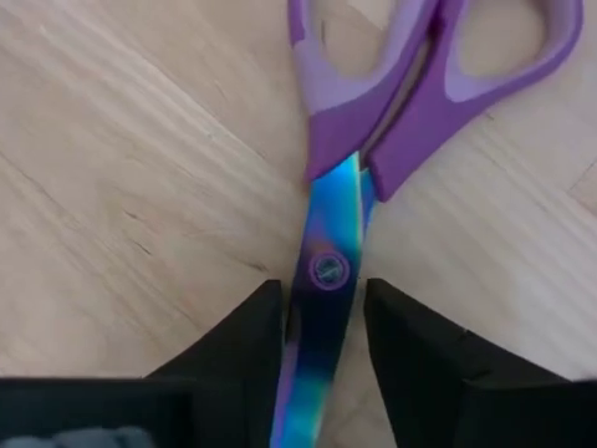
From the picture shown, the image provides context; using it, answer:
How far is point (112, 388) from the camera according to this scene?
34 millimetres

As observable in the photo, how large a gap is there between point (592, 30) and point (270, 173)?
0.088 metres

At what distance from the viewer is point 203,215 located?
0.100 m

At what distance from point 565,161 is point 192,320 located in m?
0.102

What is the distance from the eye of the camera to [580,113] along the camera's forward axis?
0.102 m

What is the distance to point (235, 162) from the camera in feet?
0.329

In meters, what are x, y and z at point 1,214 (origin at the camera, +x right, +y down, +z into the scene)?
(-0.076, -0.002, 0.099)

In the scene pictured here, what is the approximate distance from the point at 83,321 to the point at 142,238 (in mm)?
26

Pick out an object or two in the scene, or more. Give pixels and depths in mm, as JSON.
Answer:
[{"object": "purple-handled scissors", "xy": [381, 138], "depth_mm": 96}]

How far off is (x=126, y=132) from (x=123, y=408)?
0.264ft

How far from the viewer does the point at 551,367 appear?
104 mm

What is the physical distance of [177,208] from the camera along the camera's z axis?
100 mm

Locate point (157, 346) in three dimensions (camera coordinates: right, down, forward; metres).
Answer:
(-0.036, 0.031, 0.101)

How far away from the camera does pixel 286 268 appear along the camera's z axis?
101 millimetres

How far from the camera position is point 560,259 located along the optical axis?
10.3 cm
